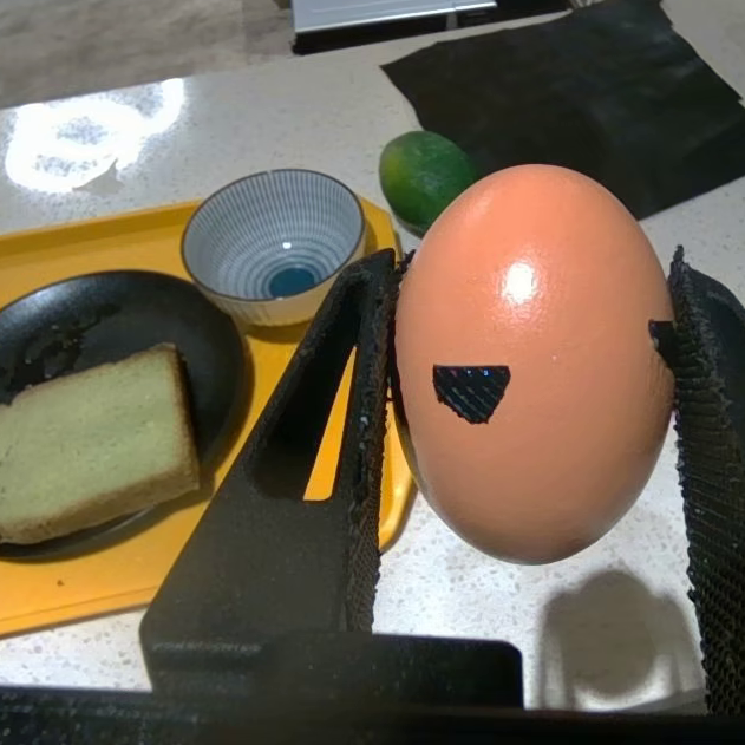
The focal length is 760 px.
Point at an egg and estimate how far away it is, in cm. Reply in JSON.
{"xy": [531, 298], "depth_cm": 9.5}
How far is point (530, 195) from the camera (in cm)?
10.2
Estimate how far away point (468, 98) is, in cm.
65.6
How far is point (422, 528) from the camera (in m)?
0.42
